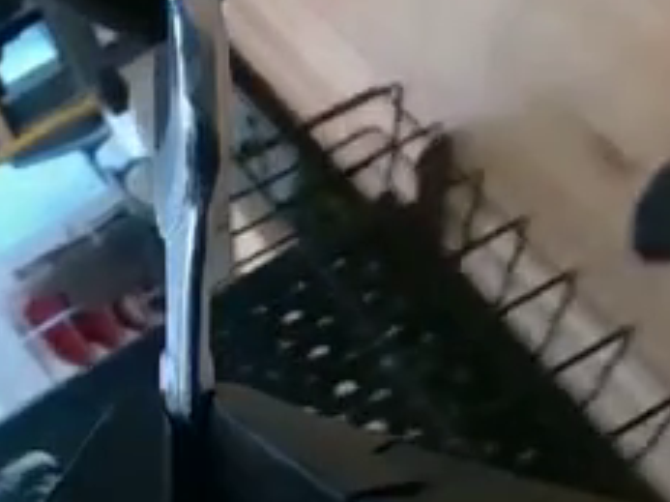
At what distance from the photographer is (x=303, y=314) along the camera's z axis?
52.3 centimetres

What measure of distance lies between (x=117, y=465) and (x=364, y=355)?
1.397 ft

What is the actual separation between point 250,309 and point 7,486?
16.8cm

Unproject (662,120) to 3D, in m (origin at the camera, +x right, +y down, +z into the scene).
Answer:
(0.109, -0.045, 0.357)

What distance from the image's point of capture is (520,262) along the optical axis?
0.508 metres

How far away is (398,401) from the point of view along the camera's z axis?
494mm

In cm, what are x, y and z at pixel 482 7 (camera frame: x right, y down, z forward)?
(5.9, -10.1, 41.5)

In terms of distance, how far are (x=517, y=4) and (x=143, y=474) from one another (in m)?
0.340

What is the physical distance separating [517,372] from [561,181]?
11.1cm

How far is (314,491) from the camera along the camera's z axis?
0.077 m

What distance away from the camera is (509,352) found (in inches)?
19.97

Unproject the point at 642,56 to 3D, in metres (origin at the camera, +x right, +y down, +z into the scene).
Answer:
(0.101, -0.065, 0.349)

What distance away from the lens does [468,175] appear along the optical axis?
0.512 meters

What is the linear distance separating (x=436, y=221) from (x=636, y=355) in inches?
5.23

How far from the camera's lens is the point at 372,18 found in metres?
0.513

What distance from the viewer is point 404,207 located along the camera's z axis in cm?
55.8

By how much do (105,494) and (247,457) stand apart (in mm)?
16

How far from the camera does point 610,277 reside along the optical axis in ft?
1.463
